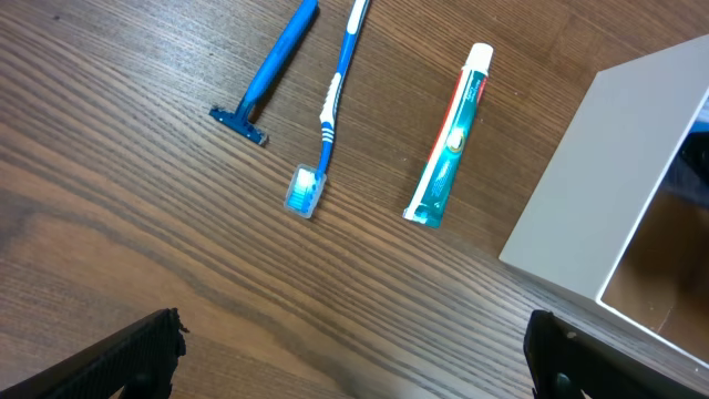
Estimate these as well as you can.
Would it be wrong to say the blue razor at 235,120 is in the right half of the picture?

yes

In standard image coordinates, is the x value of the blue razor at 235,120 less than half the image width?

yes

